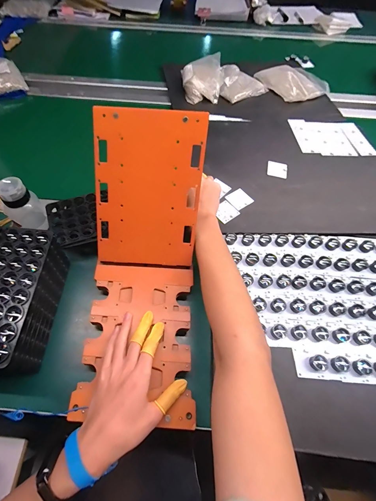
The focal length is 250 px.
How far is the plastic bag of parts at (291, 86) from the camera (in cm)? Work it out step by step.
Edge pixels: (253, 75), (329, 91)
True size ≈ 24.2 cm
Size in pixels = √((329 − 253)² + (91 − 75)²) = 78 px
Distance = focal length × true size ÷ size in pixels = 250 × 24.2 ÷ 78 = 77.6 cm
